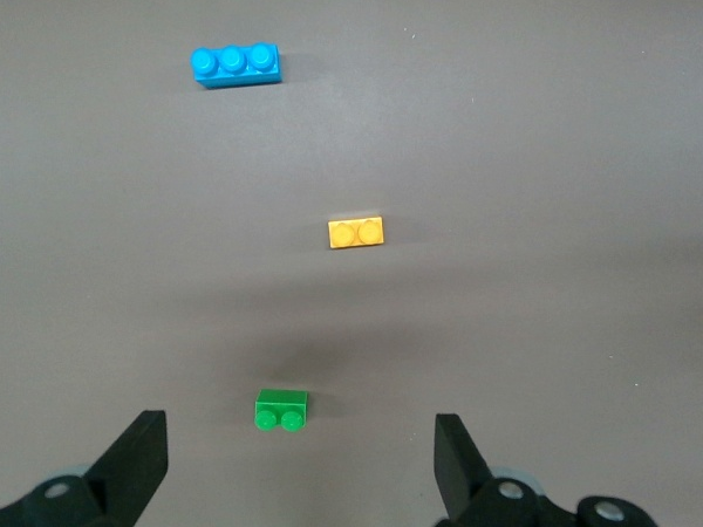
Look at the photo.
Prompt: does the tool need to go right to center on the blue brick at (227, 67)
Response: nope

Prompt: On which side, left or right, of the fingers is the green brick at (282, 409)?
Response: left

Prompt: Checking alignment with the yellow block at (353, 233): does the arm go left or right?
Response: right

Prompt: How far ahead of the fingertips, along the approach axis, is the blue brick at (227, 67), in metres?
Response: 0.347

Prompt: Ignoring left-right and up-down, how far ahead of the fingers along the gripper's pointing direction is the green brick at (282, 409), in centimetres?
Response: 38.2

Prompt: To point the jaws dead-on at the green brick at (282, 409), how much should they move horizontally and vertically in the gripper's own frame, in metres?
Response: left by 0.051; down by 0.168

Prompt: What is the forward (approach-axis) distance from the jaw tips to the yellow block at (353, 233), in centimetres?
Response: 37.0

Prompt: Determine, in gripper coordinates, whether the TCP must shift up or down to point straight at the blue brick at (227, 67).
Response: up

